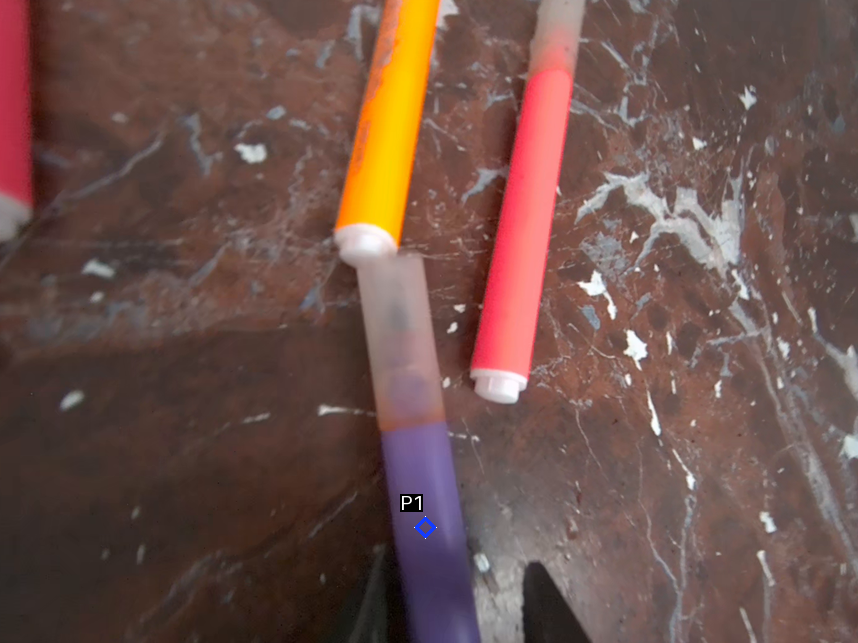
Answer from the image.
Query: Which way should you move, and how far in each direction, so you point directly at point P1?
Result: 0.005 m to the left, 0.013 m up
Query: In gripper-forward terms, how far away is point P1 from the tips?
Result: 0.006 m
